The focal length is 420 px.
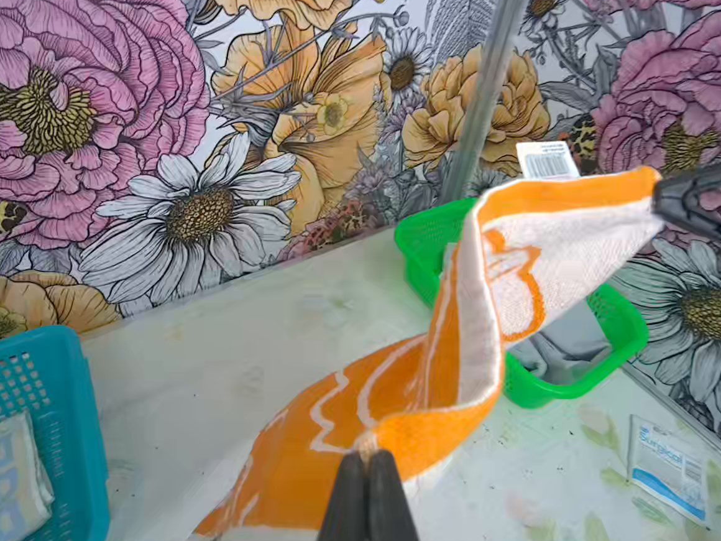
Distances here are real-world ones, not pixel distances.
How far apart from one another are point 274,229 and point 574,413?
55.0 cm

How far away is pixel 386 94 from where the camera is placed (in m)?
0.710

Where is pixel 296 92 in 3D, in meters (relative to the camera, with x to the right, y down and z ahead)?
(-0.096, -0.250, 0.613)

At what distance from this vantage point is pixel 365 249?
0.826 meters

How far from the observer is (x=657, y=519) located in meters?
0.532

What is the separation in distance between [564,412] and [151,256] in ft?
2.130

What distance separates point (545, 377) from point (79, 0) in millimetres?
727

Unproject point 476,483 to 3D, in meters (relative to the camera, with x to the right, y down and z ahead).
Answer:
(0.144, 0.245, 0.536)

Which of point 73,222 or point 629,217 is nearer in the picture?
point 629,217

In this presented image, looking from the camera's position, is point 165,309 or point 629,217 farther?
point 165,309

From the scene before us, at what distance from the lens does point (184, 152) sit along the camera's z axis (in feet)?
1.877

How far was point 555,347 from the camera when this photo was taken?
0.645 meters

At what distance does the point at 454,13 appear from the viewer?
689 millimetres

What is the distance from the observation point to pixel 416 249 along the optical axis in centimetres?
76.4

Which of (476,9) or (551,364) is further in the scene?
(476,9)

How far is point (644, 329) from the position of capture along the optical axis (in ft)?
2.034

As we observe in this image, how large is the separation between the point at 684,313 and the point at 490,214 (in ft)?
2.195
